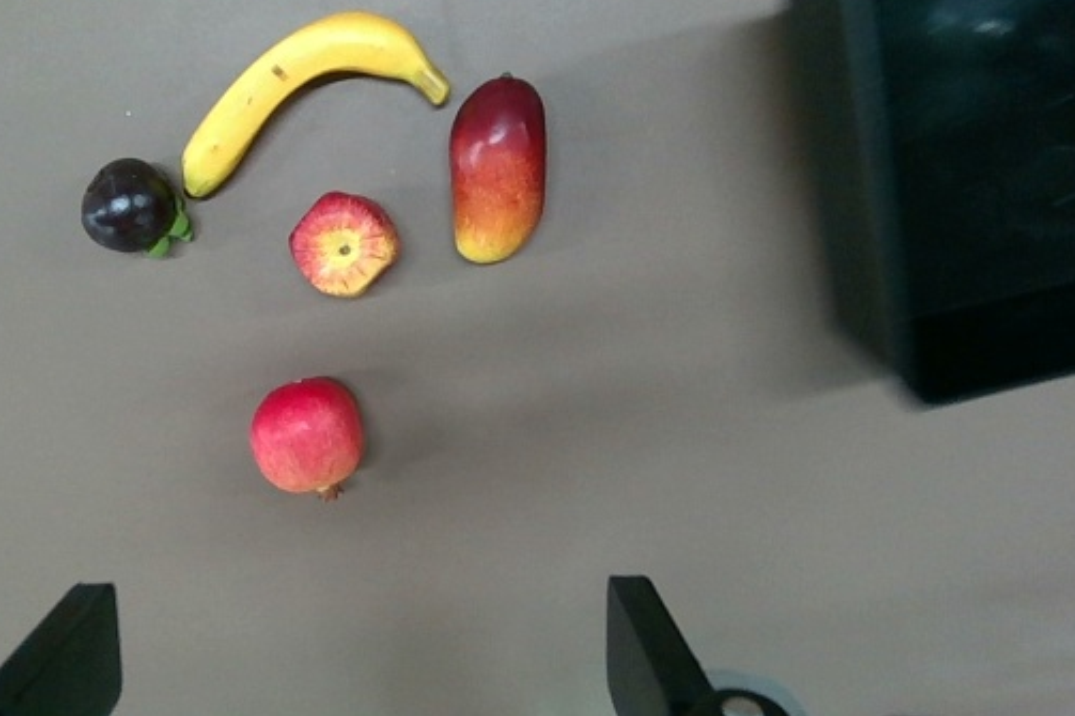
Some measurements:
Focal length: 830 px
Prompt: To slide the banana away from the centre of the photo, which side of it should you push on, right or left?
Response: right

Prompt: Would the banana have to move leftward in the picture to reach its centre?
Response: no

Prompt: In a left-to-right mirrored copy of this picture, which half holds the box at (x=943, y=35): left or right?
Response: left

